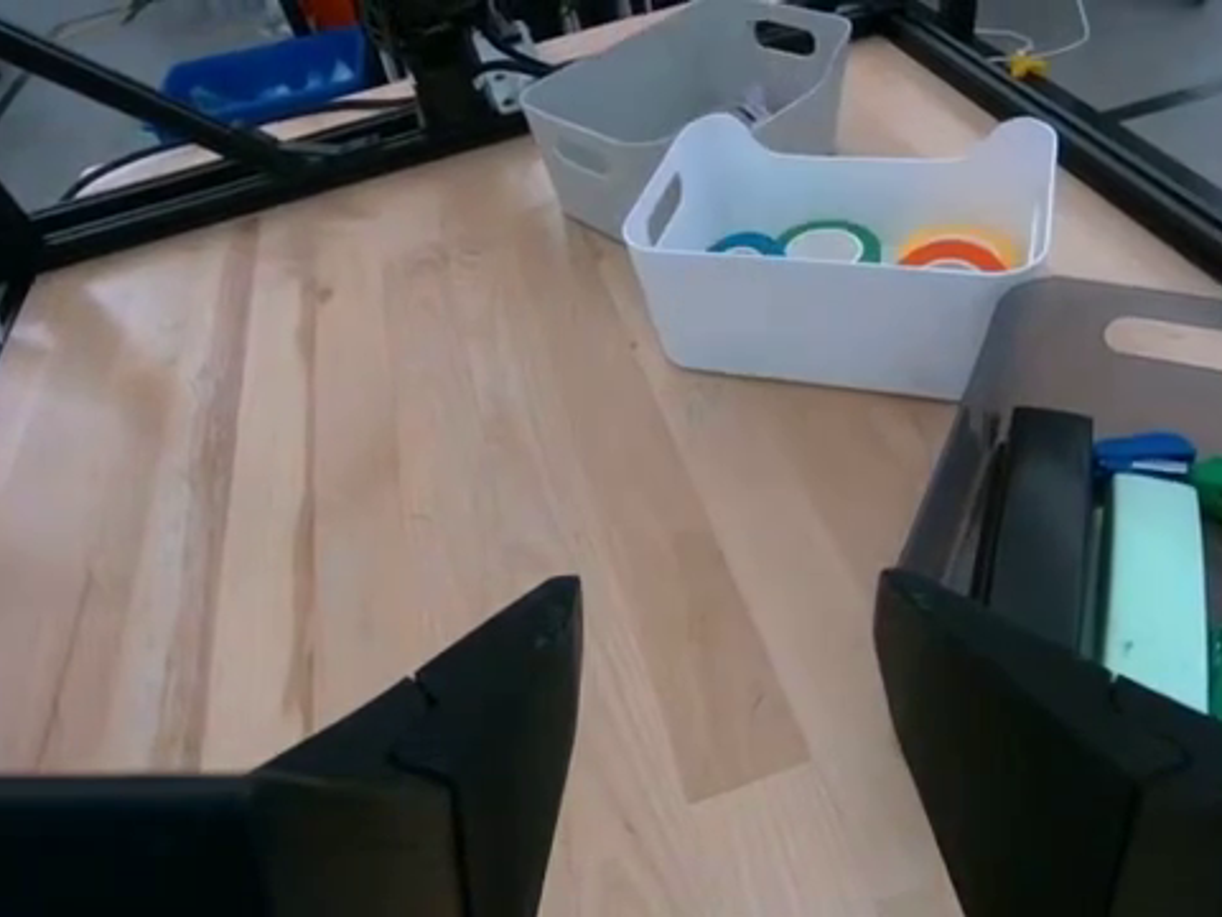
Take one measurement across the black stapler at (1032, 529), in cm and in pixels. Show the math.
Physical span ≈ 3.6 cm
Edge pixels: (983, 528), (1090, 532)
Apparent span = √((1090 - 983)² + (532 - 528)²) = 107 px
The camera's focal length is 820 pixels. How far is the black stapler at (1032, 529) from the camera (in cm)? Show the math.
Depth = focal length × physical span / apparent span = 820 × 3.6 / 107 = 27.6 cm
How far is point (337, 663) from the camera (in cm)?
36.0
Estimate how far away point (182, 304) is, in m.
0.582
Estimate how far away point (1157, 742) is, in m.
0.061
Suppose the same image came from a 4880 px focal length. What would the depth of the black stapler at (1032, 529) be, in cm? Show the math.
Depth = focal length × physical span / apparent span = 4880 × 3.6 / 107 = 164.2 cm
